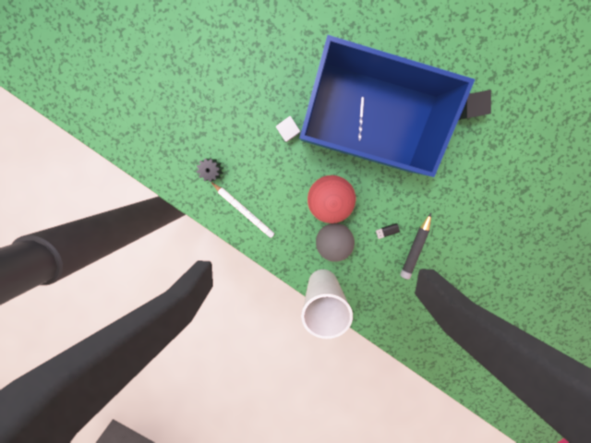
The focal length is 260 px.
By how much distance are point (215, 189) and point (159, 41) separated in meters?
0.209

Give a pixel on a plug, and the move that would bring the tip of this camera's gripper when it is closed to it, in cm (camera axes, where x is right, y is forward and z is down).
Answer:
[388,231], offset (13.1, 26.7, -1.3)

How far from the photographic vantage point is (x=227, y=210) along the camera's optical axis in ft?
1.341

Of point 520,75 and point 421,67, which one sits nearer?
point 421,67

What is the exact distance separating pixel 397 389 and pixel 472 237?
1556mm

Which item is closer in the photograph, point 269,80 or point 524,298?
point 269,80

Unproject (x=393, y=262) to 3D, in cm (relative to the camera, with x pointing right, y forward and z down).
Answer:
(15.8, 41.8, 6.6)

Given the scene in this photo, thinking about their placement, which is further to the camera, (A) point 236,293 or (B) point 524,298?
(A) point 236,293

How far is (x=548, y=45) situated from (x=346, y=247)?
0.364 m

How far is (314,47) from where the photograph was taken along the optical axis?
0.345 meters

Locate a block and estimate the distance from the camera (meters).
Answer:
(288, 129), 0.351 meters

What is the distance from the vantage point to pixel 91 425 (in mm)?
1754

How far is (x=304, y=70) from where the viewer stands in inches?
13.90

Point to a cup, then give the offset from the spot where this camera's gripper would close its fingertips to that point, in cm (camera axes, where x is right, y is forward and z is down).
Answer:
[325, 309], offset (3.7, 27.2, 10.7)

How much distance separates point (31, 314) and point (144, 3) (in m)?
2.003

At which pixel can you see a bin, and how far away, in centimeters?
(391,111), 35.8 centimeters

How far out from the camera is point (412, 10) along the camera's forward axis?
330 mm

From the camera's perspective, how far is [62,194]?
1343 millimetres

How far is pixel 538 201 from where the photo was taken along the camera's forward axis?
0.383 m

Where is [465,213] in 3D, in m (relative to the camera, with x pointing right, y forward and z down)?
(0.257, 0.393, -0.012)

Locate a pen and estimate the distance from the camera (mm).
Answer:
(244, 210), 398 mm

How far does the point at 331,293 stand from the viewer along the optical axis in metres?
0.339

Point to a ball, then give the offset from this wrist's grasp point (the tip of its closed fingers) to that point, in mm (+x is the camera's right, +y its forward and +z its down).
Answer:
[331, 198], offset (37, 203, -57)
